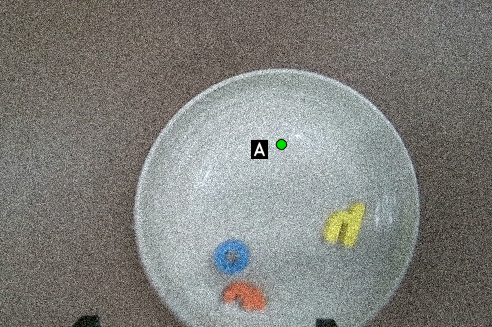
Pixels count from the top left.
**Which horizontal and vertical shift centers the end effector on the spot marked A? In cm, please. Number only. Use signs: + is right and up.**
5, 8

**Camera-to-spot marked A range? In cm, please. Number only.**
27

